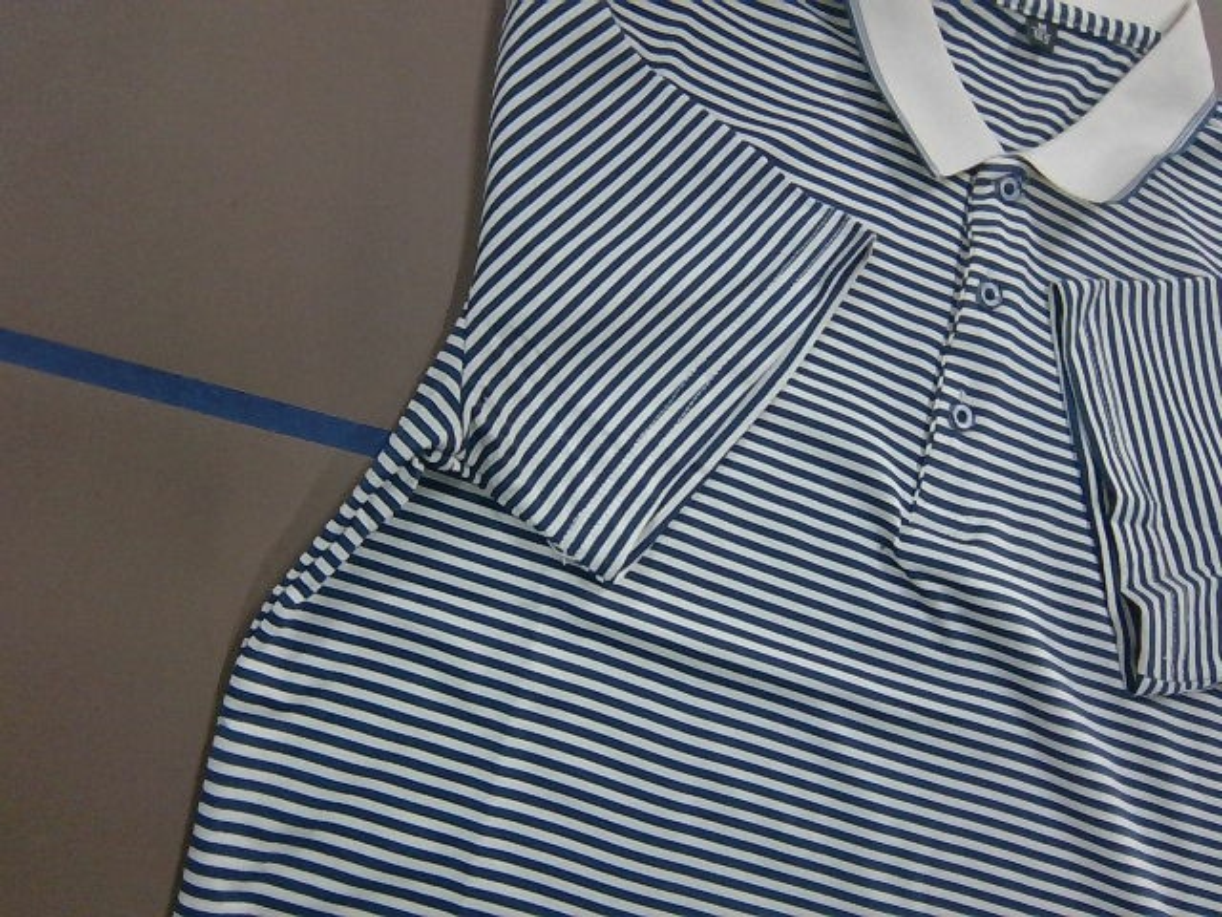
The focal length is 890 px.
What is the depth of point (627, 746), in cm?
29.6
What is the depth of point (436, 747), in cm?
28.2
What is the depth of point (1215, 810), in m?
0.34
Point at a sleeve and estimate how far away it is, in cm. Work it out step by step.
Location: (1138, 342)
Endpoints: (1137, 279), (1137, 692)
Span in the image = 692 - 279 = 413 px
True span ≈ 16.9 cm
Distance from the camera = focal length · true span / span in the image = 890 · 16.9 / 413 = 36.4 cm
